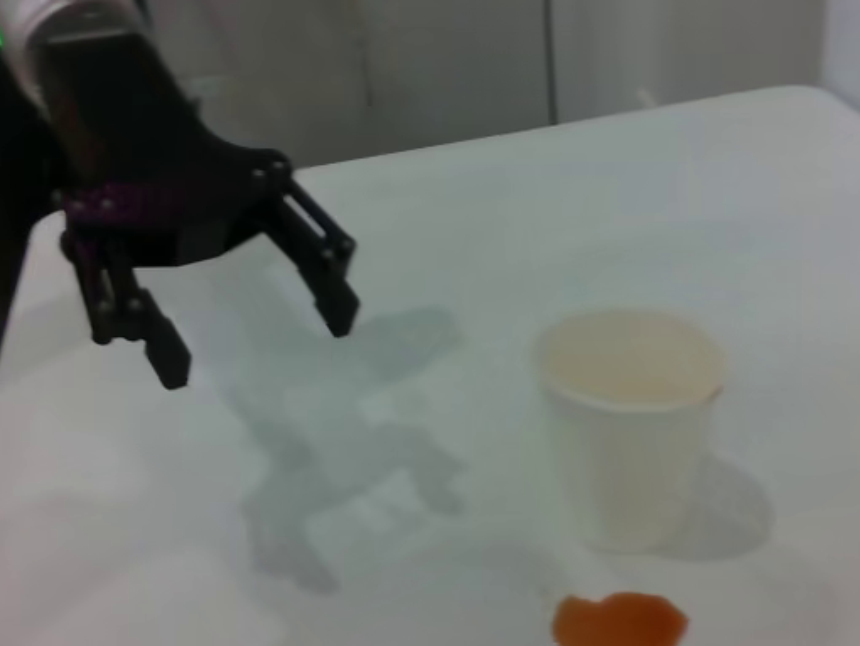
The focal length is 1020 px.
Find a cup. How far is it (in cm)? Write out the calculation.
Position in the image: (631, 378)
Edge pixels: (630, 311), (630, 550)
Span in the image = 550 - 311 = 239 px
Physical span: about 9.9 cm
Distance = focal length * physical span / span in the image = 1020 * 9.9 / 239 = 42.3 cm
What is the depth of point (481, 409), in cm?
51.0
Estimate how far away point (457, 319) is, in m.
0.579
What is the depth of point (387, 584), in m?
0.419
